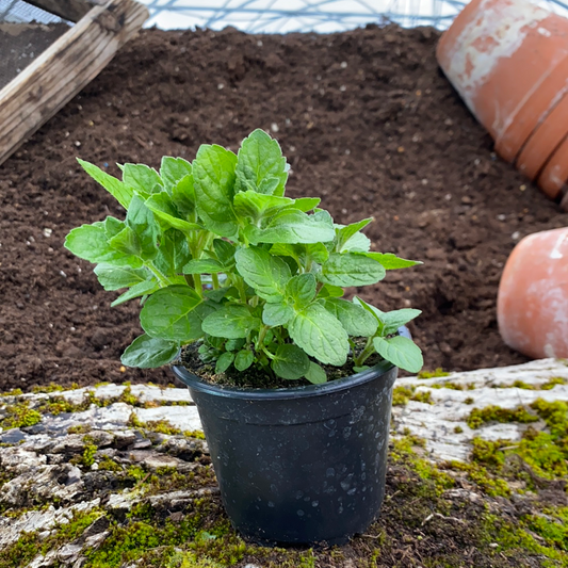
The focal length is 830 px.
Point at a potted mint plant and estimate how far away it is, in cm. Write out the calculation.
Pixel: (260, 331)
Endpoints: (171, 159), (362, 530)
Size in pixels = sqrt((362 - 171)^2 + (530 - 159)^2) = 417 px
Physical size ≈ 24.3 cm
Distance from the camera = focal length * physical size / size in pixels = 830 * 24.3 / 417 = 48.4 cm
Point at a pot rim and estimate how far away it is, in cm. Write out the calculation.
Pixel: (282, 392)
Endpoints: (184, 384), (395, 367)
Size in pixels = sqrt((395 - 184)^2 + (384 - 367)^2) = 212 px
Physical size ≈ 12.1 cm
Distance from the camera = focal length * physical size / size in pixels = 830 * 12.1 / 212 = 47.4 cm
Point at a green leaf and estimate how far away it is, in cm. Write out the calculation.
Pixel: (215, 189)
Endpoints: (210, 146), (222, 236)
Size in pixels = sqrt((222 - 210)^2 + (236 - 146)^2) = 91 px
Physical size ≈ 5.0 cm
Distance from the camera = focal length * physical size / size in pixels = 830 * 5.0 / 91 = 45.6 cm
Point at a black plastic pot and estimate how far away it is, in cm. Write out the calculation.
Pixel: (299, 454)
Endpoints: (210, 450), (385, 458)
Size in pixels = sqrt((385 - 210)^2 + (458 - 450)^2) = 175 px
Physical size ≈ 10.6 cm
Distance from the camera = focal length * physical size / size in pixels = 830 * 10.6 / 175 = 50.3 cm
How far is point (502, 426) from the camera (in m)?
0.690
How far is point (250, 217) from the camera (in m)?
0.461
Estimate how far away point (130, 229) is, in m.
0.438
